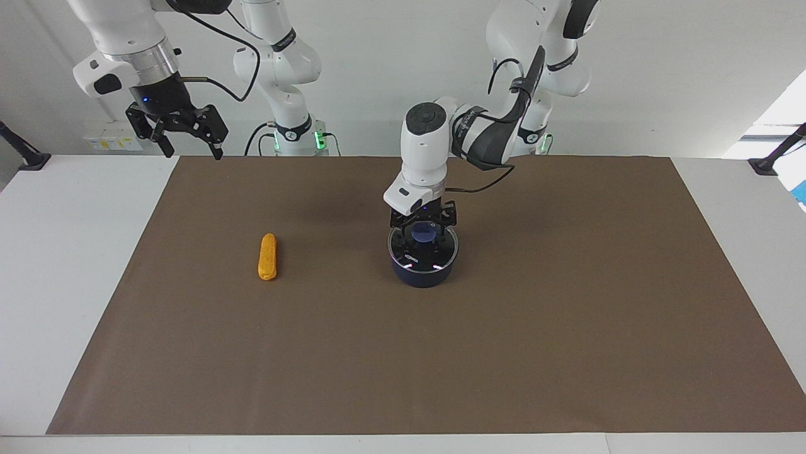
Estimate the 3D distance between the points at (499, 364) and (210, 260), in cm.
76.2
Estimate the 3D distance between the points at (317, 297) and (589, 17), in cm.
86.3
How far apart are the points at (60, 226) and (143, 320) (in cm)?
42.4
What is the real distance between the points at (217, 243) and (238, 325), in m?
0.254
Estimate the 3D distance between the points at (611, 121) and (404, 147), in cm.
168.9
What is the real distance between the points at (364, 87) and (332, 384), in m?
1.350
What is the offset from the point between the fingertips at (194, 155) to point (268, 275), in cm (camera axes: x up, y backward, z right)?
-25.2, -25.2, 4.7
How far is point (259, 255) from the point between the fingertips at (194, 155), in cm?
36.1
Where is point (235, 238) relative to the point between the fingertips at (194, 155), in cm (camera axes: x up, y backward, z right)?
-16.1, -34.1, -7.4
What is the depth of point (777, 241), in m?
1.077
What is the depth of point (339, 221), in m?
1.088
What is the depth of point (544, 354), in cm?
87.7
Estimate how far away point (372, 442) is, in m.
0.769
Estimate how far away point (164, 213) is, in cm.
109.6
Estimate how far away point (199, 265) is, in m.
0.996
